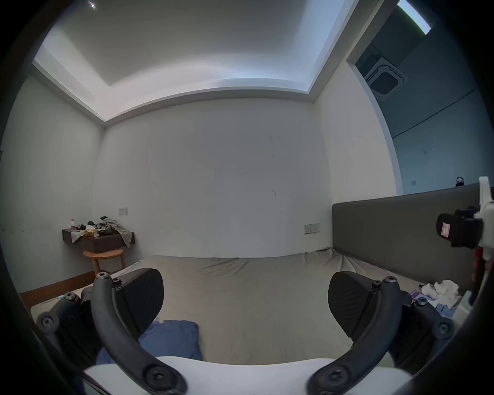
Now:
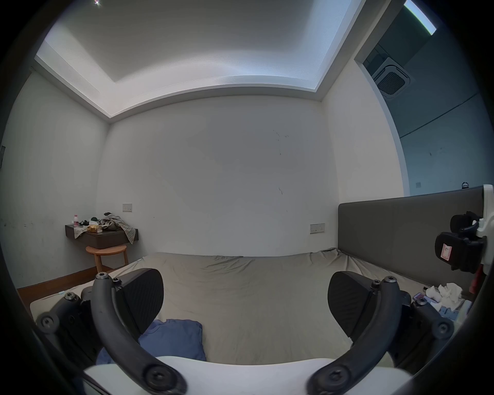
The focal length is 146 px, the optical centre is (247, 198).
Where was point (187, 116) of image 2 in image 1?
[181, 119]
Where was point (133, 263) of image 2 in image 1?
[131, 266]
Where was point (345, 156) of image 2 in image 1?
[338, 157]
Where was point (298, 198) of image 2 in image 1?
[292, 199]
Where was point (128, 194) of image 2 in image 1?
[124, 198]
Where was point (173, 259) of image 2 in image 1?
[170, 262]
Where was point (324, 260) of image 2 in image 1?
[319, 260]
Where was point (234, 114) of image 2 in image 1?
[228, 117]
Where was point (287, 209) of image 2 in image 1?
[281, 210]
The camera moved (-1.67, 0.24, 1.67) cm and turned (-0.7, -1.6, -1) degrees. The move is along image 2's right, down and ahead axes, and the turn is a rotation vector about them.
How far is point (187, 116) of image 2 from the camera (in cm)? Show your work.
Match in image 1: (181, 119)
Lens distortion: too large to triangulate
Estimated depth: about 150.6 cm
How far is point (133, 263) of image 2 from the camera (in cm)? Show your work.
Match in image 1: (131, 266)
Lens distortion: too large to triangulate
Estimated depth: about 93.5 cm
